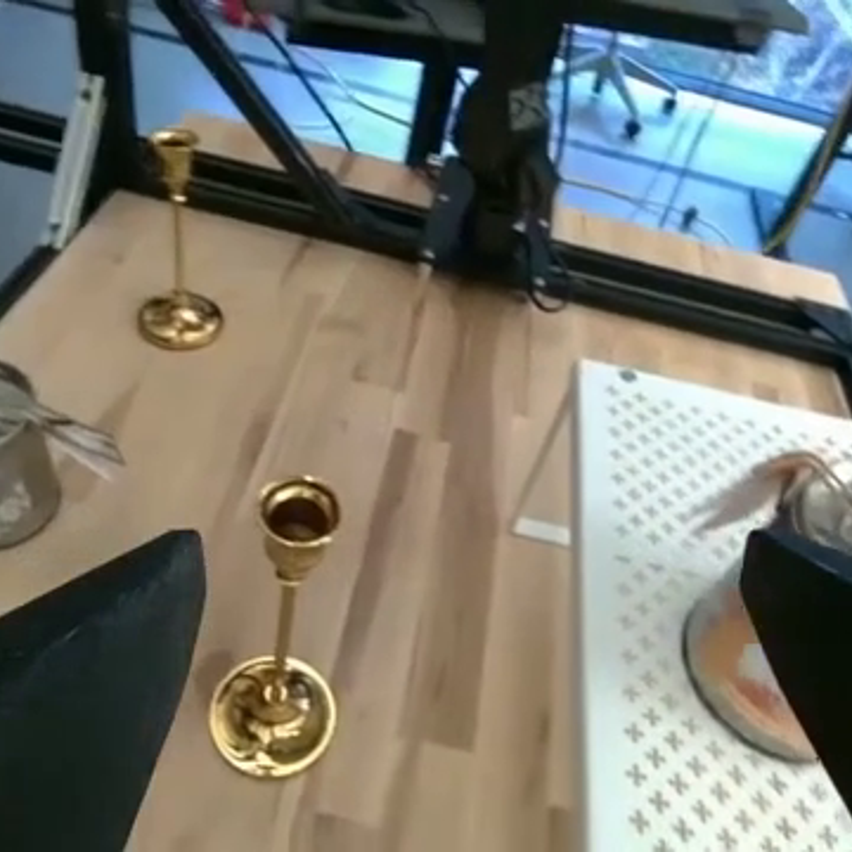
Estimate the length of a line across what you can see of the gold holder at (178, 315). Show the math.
Physical size ≈ 16.8 cm
Opposite edges: (181, 128), (181, 349)
Size in pixels = 349 - 128 = 221 px
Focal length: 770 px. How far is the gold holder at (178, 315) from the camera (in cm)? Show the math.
Depth = focal length * physical size / size in pixels = 770 * 16.8 / 221 = 58.5 cm
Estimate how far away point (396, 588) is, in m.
0.493
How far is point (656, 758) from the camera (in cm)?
28.1
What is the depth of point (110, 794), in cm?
8.0
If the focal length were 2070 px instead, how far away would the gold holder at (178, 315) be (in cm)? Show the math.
Depth = focal length * physical size / size in pixels = 2070 * 16.8 / 221 = 157.4 cm
